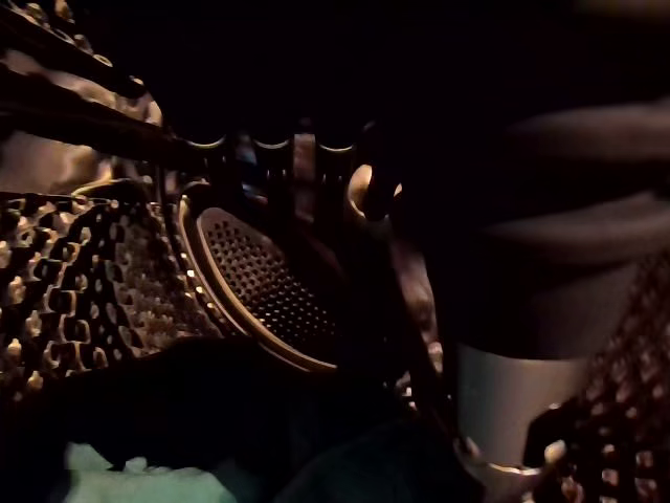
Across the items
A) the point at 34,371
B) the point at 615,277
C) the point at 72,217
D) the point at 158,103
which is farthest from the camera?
the point at 72,217

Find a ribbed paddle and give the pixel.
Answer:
[262,283]

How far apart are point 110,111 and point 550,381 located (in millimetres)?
162

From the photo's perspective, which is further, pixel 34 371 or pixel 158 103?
pixel 34 371

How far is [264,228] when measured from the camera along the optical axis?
12.9cm

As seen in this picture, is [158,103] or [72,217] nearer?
[158,103]

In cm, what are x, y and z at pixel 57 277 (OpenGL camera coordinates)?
(-27.0, -1.5, -29.8)

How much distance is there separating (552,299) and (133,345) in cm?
39.9

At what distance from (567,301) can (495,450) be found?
0.048 meters

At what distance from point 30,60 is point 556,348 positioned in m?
0.179

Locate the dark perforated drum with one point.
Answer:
[93, 283]

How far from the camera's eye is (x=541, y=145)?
5.0 cm

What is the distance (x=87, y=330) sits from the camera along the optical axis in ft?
1.015

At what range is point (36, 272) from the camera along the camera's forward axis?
0.921 feet

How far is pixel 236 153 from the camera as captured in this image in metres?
0.101

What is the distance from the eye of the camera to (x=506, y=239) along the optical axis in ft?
0.203

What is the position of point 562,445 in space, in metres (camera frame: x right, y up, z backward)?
(0.062, -0.052, -0.090)

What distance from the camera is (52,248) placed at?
301 millimetres

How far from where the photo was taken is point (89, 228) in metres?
0.341
